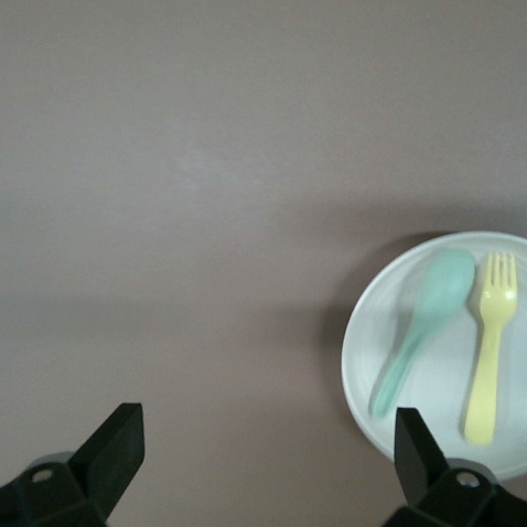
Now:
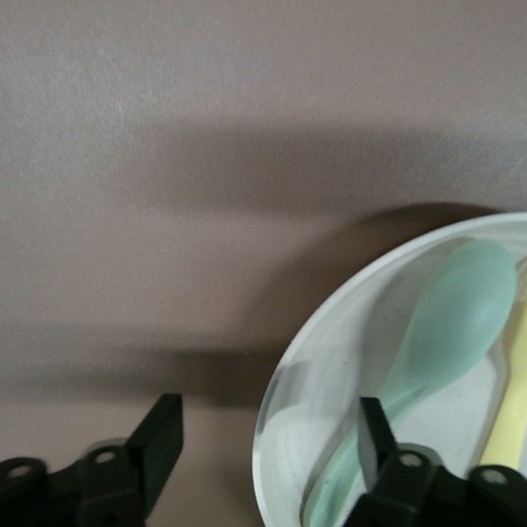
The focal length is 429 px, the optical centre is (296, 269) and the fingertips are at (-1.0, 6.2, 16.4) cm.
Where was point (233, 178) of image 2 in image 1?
[327, 226]
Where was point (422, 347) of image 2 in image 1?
[427, 306]
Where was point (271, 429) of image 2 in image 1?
[350, 352]
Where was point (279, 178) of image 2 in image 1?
[350, 224]
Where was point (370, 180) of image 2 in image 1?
[396, 222]
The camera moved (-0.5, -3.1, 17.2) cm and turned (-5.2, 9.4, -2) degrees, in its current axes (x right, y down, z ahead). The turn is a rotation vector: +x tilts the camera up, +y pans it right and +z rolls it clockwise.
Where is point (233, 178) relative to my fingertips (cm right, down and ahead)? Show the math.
In image 1: (327, 226)
Lens distortion: small
Corrected for the turn = (327, 226) rotated by (5.2, -9.4, 2) degrees = (259, 186)
Shift in x = 259 − 233 = 26 px
Pixels from centre = 259 − 296 = -37 px
Depth = (focal length × move right − pixels from centre × move ahead) ÷ shift = (429 × (-0.5) − (-37) × 17.2) ÷ 26 = (-214.5 − (-636.4)) ÷ 26 = 421.9 ÷ 26 = 16.2 cm
Right of the camera = (x − centre x) × depth ÷ focal length = (233 − 296) × 16.2 ÷ 429 = -2.4 cm
Down from the camera = (y − centre y) × depth ÷ focal length = (178 − 269) × 16.2 ÷ 429 = -3.4 cm
From the fingertips = (right, down, depth) − fingertips = (-2.4, -3.4, 16.2) − (-1.0, 6.2, 16.4) = (-1.4, -9.6, -0.2) cm
Is that point where the fingertips would close? no
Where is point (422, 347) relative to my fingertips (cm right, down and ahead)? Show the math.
In image 1: (427, 306)
Lens distortion: small
Corrected for the turn = (427, 306) rotated by (5.2, -9.4, 2) degrees = (352, 269)
Shift in y = 269 − 347 = -78 px
Pixels from centre = 269 − 269 = 0 px
Depth = (focal length × move down − pixels from centre × move ahead) ÷ shift = (429 × (-3.1) − 0 × 17.2) ÷ (-78) = (-1329.9 − 0) ÷ (-78) = -1329.9 ÷ (-78) = 17.1 cm
Right of the camera = (x − centre x) × depth ÷ focal length = (422 − 296) × 17.1 ÷ 429 = 5.0 cm
Down from the camera = (y − centre y) × depth ÷ focal length = (347 − 269) × 17.1 ÷ 429 = 3.1 cm
From the fingertips = (right, down, depth) − fingertips = (5.0, 3.1, 17.1) − (-1.0, 6.2, 16.4) = (6.0, -3.1, 0.7) cm
Is that point where the fingertips would close? no
